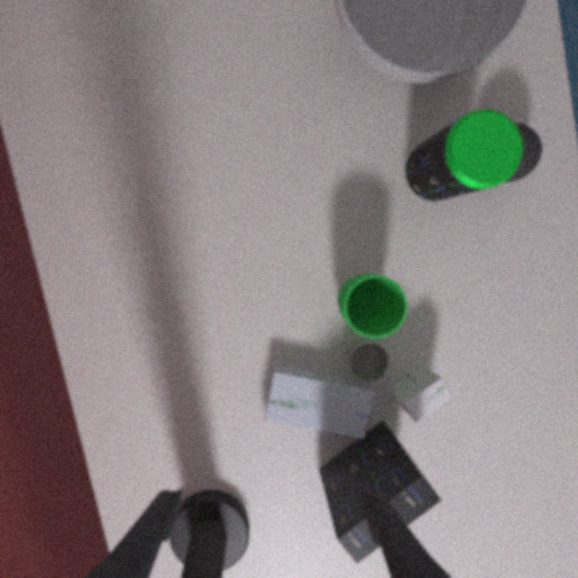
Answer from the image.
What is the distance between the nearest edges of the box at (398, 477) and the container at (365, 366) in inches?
~2.2in.

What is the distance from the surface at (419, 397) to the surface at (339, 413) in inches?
~3.4in.

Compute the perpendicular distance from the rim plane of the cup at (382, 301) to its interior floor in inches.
~3.1in.

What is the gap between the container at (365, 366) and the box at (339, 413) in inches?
~0.3in.

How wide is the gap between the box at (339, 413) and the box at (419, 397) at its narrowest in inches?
~0.8in.

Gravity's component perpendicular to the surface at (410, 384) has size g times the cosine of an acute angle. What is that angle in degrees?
~90 deg.

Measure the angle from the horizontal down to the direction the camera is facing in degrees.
~84 deg.

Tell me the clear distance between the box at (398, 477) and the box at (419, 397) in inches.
~1.0in.

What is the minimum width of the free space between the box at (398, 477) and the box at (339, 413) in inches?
~0.3in.

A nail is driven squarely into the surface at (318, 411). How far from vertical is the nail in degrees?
~0 deg.

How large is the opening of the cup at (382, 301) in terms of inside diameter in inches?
~2.2in.

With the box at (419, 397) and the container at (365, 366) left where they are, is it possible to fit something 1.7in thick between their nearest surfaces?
No.

